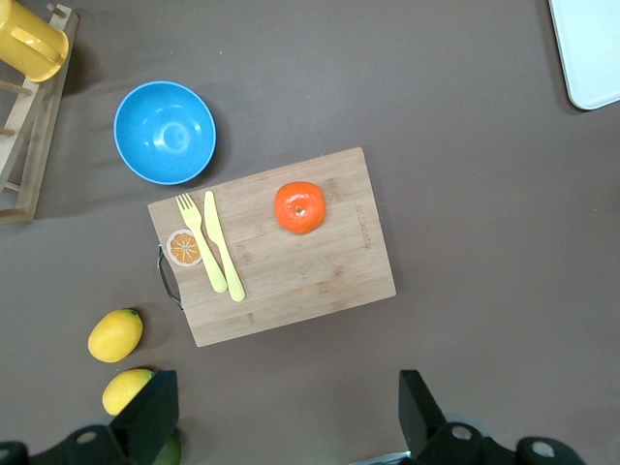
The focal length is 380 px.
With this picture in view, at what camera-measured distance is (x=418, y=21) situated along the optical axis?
0.532m

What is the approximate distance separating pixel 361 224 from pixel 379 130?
142 millimetres

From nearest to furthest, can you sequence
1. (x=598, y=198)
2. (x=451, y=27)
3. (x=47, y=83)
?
1. (x=47, y=83)
2. (x=451, y=27)
3. (x=598, y=198)

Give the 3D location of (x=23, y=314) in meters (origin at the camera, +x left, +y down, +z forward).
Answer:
(0.454, 0.122, 0.584)

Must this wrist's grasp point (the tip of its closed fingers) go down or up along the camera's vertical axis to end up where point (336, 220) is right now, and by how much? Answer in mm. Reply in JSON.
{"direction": "up", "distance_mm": 87}

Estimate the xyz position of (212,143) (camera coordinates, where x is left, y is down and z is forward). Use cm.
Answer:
(13.5, -12.5, 50.3)

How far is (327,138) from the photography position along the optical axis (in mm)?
556

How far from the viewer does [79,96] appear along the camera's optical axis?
533mm

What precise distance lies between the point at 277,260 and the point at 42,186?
0.366 m

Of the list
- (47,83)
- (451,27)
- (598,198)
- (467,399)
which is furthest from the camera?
(467,399)

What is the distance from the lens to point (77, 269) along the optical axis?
1.888ft

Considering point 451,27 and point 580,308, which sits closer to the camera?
point 451,27

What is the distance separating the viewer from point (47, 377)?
604mm

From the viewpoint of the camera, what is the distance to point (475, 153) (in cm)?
56.8

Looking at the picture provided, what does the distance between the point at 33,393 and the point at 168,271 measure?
30.9cm

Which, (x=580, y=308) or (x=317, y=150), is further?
(x=580, y=308)

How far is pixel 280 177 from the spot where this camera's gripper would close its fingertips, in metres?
0.415

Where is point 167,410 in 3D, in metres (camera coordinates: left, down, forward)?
(0.055, 0.066, 0.141)

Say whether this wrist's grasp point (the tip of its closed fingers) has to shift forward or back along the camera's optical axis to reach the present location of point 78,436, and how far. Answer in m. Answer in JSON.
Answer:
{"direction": "back", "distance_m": 0.061}

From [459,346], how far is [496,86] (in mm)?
411

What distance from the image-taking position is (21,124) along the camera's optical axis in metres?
0.481

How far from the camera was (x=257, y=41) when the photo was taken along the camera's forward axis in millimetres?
529

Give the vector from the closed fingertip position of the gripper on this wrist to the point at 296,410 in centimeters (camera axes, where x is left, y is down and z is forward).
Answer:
(1.7, 23.0, 46.6)

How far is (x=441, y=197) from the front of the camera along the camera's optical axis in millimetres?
577

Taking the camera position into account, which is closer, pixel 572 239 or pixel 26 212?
pixel 26 212

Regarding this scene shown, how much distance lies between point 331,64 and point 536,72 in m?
0.303

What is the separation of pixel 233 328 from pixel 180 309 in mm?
90
